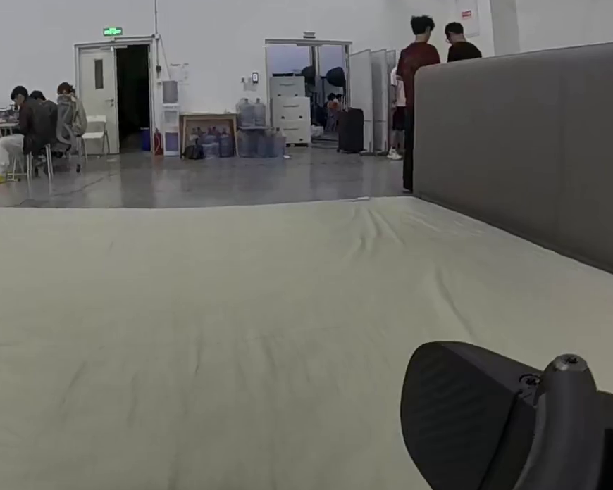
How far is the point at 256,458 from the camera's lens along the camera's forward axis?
41.2 centimetres

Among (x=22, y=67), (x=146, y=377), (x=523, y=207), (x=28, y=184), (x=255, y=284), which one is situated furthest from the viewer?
(x=22, y=67)

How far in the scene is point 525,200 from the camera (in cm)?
108.5

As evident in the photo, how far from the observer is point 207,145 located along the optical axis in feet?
20.626

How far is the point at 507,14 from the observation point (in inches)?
261.08

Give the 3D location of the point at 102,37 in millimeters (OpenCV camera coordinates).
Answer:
(-3431, -3589, 5649)

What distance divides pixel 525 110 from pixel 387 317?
72.6 cm

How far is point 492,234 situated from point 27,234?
1364mm

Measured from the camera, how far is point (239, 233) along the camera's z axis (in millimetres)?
1160

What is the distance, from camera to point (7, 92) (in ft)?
17.536

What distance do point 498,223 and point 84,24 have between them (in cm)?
715.1

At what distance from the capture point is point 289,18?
6660 millimetres

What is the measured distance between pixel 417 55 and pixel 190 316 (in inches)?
136.91

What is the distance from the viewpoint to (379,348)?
641mm

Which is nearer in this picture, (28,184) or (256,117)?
(28,184)

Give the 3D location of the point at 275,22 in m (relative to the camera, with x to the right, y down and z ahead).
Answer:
(-0.377, -4.011, 6.600)

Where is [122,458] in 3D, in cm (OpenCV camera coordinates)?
(-17.3, 24.3, 37.4)

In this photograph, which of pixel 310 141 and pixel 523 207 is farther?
pixel 310 141

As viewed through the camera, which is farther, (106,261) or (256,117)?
(256,117)

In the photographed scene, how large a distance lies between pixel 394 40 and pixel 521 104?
7.473 meters

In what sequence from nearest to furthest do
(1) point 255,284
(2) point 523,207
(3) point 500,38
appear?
1. (1) point 255,284
2. (2) point 523,207
3. (3) point 500,38

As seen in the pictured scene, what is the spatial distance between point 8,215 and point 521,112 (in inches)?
65.64

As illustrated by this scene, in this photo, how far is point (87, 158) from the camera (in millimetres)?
6006
